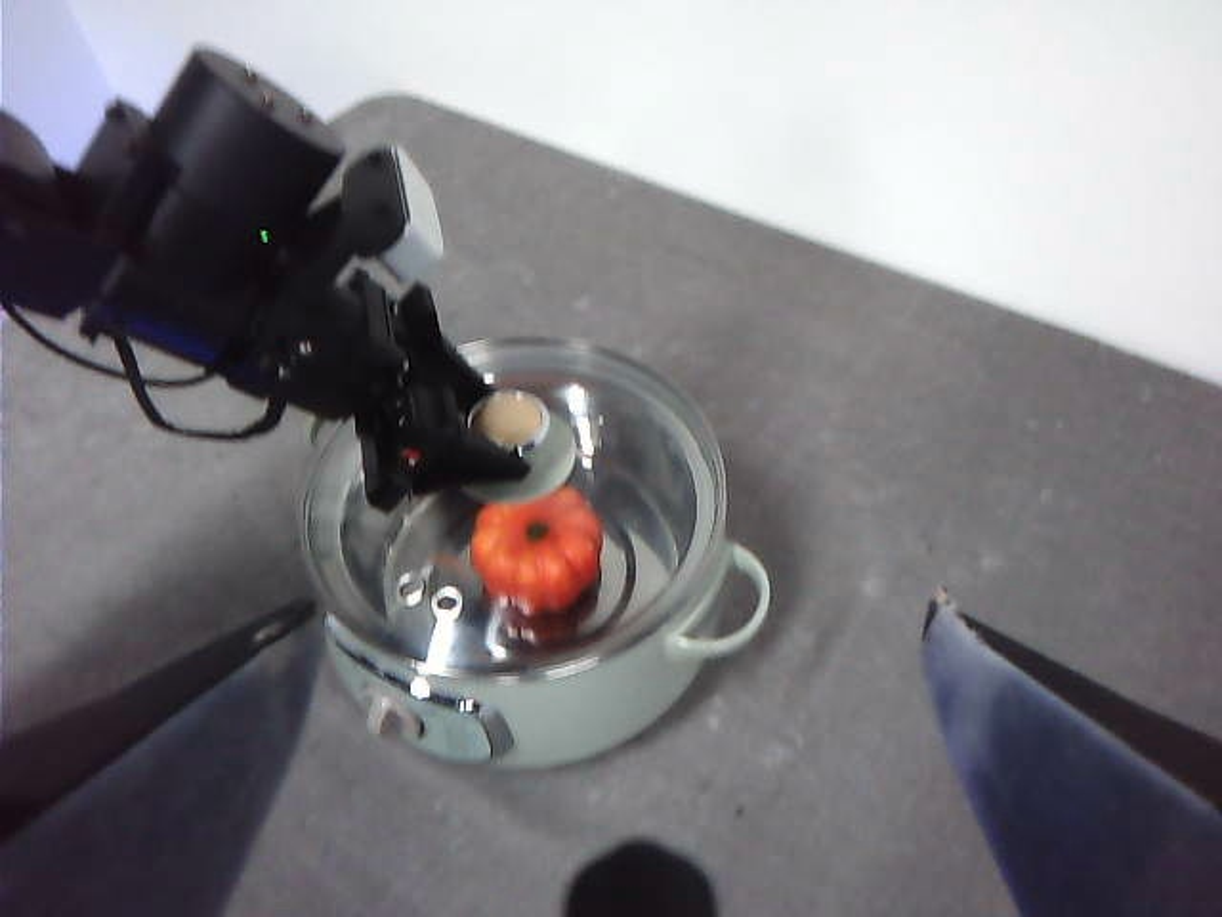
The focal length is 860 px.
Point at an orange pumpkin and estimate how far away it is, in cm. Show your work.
Pixel: (537, 549)
Endpoints: (476, 569), (602, 540)
Size in the image = sqrt((602 - 476)**2 + (569 - 540)**2) = 129 px
Real size ~ 7.9 cm
Depth = focal length * real size / size in the image = 860 * 7.9 / 129 = 52.7 cm
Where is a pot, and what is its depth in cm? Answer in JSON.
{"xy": [461, 677], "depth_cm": 42.0}
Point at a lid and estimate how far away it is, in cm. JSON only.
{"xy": [396, 577], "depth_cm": 56.3}
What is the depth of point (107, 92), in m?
1.134
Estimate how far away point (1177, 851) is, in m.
0.081
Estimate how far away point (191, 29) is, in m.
1.061
